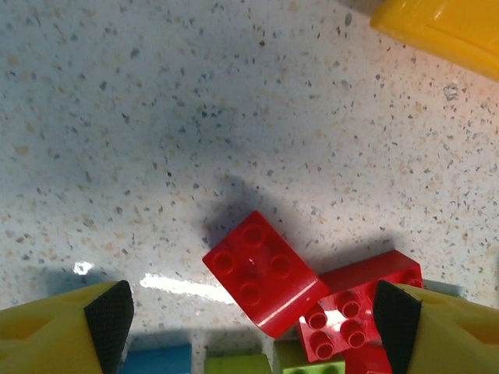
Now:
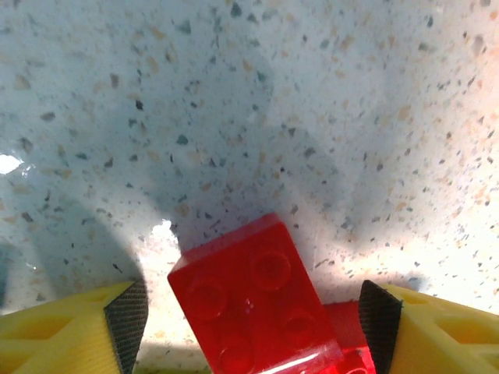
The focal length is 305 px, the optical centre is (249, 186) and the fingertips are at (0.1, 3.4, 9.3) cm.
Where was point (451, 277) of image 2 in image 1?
[422, 232]
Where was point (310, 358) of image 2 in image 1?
[302, 293]
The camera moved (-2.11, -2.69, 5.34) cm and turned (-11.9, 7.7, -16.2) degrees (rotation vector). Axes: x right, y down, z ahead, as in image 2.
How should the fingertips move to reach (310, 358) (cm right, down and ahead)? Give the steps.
Same point in image 1: (302, 293)
Lens distortion: small
With the camera's turn undone = (302, 293) rotated by (11.9, -7.7, 16.2) degrees = (238, 230)
Shift in y = 230 - 358 = -128 px
Pixels from centre = 230 - 186 = 44 px
Depth = (focal length * move down - pixels from centre * move ahead) / shift = (305 * (-2.69) - 44 * 5.34) / (-128) = (-820.45 - 234.96) / (-128) = -1055.41 / (-128) = 8.2 cm
Right of the camera = (x - centre x) * depth / focal length = (310 - 249) * 8.2 / 305 = 1.6 cm
Down from the camera = (y - centre y) * depth / focal length = (358 - 186) * 8.2 / 305 = 4.6 cm
Offset = (right, down, depth) - fingertips = (1.6, 4.6, 8.2) - (0.1, 3.4, 9.3) = (1.5, 1.2, -1.1) cm
Between the fingers? yes
